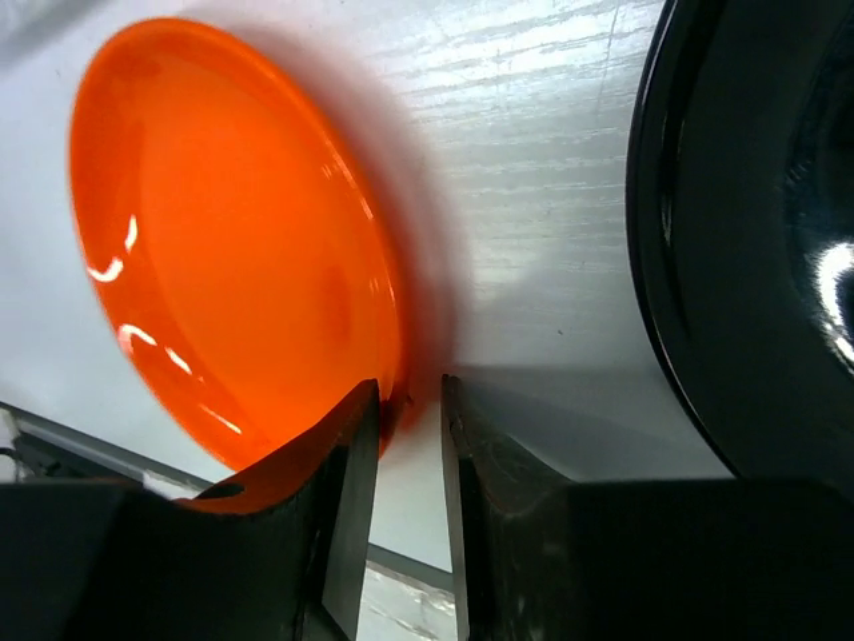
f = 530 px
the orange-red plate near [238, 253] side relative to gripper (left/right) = left
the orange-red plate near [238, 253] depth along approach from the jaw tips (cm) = 4.5
